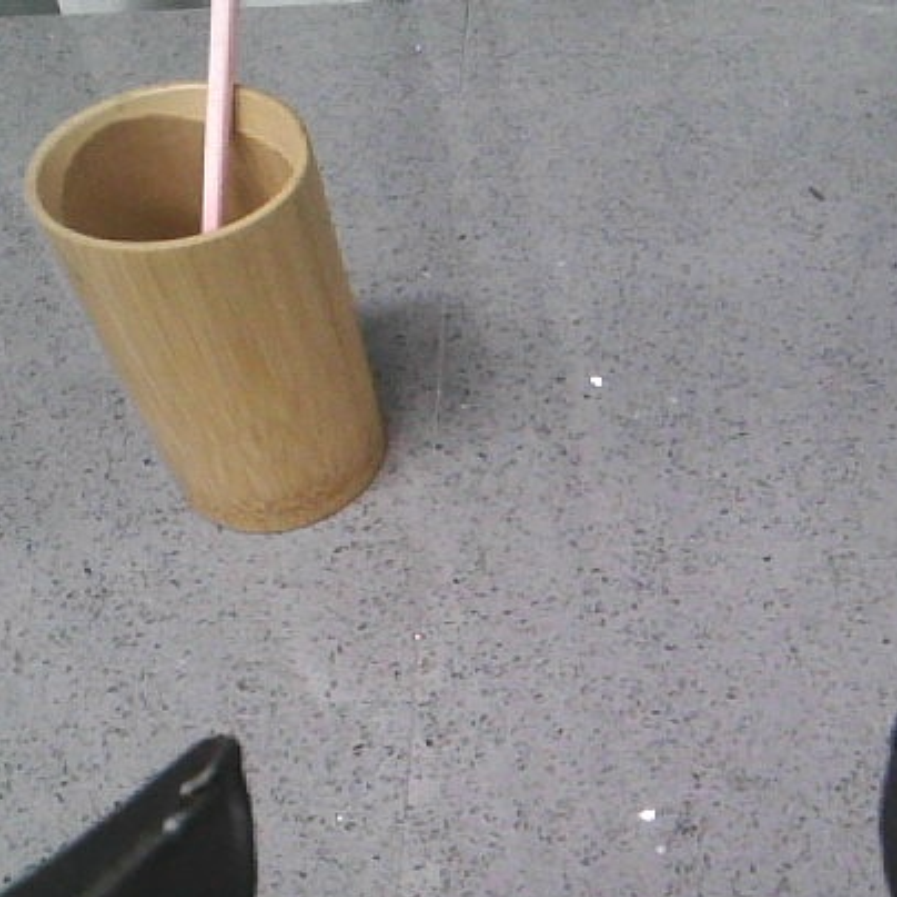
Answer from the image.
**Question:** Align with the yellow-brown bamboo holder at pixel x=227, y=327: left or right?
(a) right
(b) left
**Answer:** b

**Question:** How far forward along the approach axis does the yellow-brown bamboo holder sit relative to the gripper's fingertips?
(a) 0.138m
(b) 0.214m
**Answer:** b

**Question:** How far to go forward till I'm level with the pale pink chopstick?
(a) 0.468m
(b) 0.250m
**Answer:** b

